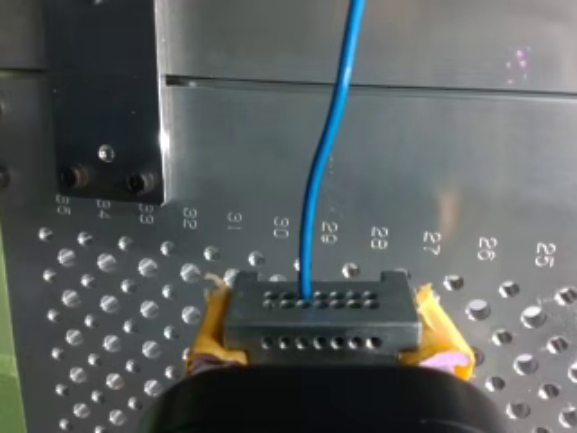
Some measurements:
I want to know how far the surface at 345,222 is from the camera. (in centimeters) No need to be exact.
Roughly 21cm.
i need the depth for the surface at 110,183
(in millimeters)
Looks like 229mm.
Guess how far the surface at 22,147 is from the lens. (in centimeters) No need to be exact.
I'd say 24cm.
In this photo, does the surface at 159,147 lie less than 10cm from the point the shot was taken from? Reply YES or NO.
NO
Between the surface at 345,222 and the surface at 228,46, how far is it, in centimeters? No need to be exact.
About 8cm, straight-line.
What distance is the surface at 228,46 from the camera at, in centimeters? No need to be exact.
Estimated at 21cm.
